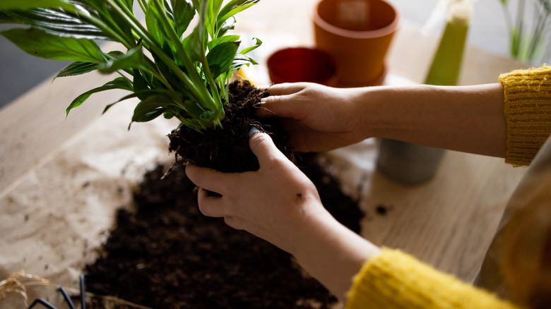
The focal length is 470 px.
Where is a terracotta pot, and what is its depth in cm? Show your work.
Position in the image: (302, 66)
Opposite edges: (268, 63), (338, 70)
Span in the image = √((338 - 268)² + (70 - 63)²) = 70 px
Real span ≈ 10.8 cm
Depth = focal length × real span / span in the image = 470 × 10.8 / 70 = 72.5 cm
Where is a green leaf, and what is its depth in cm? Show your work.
Position in the image: (104, 87)
Opposite edges: (65, 110), (128, 80)
Span in the image = √((128 - 65)² + (110 - 80)²) = 70 px
Real span ≈ 6.4 cm
Depth = focal length × real span / span in the image = 470 × 6.4 / 70 = 43.0 cm
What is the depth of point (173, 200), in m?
0.666
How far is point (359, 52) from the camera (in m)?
0.696
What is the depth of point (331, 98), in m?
0.504
